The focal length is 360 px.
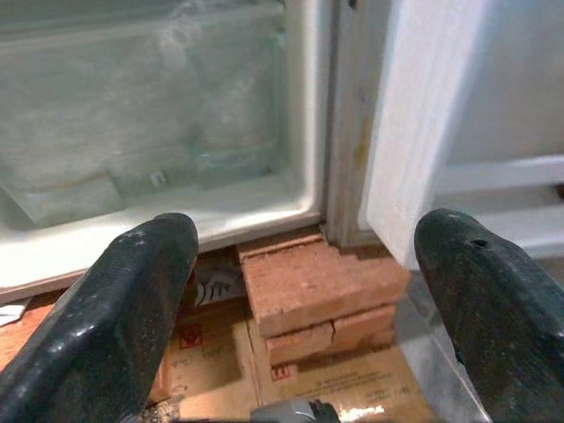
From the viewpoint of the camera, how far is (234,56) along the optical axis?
396 mm

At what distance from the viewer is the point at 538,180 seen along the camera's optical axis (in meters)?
0.30

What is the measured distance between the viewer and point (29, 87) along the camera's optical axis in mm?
359

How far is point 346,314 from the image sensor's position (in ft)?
1.56

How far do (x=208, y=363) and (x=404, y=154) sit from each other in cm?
46.1

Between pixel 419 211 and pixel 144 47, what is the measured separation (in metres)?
0.32

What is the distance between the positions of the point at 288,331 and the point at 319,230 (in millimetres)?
141

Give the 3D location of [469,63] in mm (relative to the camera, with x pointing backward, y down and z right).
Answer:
(-212, -88, 110)

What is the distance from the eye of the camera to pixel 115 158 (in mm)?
441

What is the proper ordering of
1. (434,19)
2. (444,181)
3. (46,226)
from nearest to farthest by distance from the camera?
(434,19)
(444,181)
(46,226)

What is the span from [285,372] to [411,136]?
431mm

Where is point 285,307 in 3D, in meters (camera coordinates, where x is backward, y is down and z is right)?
(-0.434, 0.117, 0.001)

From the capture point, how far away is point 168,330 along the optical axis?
0.269 feet

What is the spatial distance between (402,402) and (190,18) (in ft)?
1.88

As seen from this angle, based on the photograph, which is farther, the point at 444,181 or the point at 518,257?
the point at 444,181

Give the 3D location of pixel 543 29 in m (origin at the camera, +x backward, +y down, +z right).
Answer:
(-0.213, -0.109, 0.155)

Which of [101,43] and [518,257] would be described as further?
[101,43]

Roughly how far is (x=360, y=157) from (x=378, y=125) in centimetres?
4.3

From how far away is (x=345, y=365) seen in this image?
56.4cm

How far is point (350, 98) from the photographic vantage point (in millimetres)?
320

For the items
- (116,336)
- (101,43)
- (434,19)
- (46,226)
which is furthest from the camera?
(46,226)

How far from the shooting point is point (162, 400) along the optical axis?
0.54 meters

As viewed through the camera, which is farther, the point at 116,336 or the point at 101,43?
the point at 101,43
